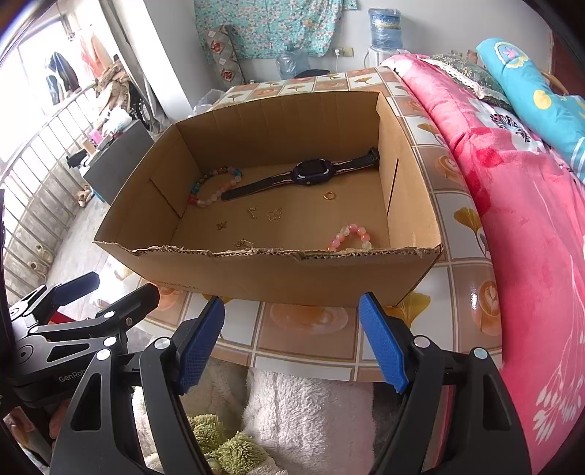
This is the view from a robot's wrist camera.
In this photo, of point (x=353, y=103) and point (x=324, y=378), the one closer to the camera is point (x=324, y=378).
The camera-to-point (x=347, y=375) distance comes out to 17.3 centimetres.
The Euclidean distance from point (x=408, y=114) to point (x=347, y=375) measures 44.4 centimetres.
